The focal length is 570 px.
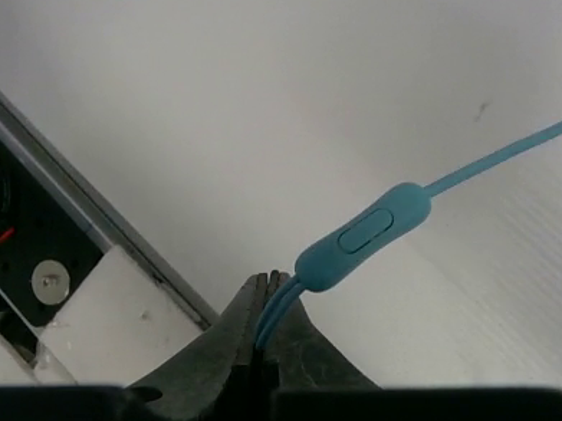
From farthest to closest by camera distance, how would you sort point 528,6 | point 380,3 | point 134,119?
point 134,119, point 380,3, point 528,6

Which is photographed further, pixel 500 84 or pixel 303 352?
pixel 500 84

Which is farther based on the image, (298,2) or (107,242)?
(107,242)

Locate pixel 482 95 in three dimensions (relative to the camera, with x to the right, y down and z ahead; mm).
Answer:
(106, -60, 297)

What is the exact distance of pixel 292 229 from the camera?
0.326 m

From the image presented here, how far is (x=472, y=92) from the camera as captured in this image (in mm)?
298

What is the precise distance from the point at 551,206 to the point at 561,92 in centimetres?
5.8

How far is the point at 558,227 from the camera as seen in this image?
28.4 cm

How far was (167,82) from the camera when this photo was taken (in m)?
0.352

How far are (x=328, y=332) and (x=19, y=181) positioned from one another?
0.739ft

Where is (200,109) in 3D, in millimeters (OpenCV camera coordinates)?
(-48, -61, 344)

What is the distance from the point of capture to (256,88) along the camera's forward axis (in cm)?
33.4

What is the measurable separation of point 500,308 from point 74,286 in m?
0.256

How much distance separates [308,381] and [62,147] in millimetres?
335

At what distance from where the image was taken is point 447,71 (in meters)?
0.302

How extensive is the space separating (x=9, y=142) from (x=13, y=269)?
0.084 m

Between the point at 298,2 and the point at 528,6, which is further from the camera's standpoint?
the point at 298,2

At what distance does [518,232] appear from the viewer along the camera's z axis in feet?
0.952

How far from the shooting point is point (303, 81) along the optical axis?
0.326m

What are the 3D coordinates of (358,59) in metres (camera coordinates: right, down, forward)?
(0.043, -0.084, 0.317)

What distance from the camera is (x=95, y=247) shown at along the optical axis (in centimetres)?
35.9

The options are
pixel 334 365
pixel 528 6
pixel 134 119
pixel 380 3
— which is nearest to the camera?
pixel 334 365

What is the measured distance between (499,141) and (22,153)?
297mm
